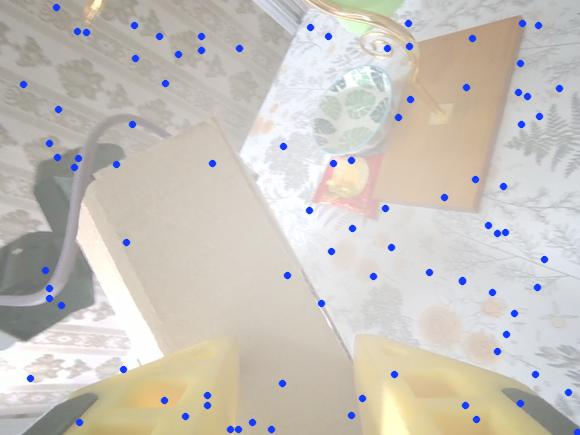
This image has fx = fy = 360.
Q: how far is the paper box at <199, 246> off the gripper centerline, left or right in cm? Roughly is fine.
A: 3 centimeters left
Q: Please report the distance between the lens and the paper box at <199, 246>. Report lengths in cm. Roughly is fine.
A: 10 centimeters
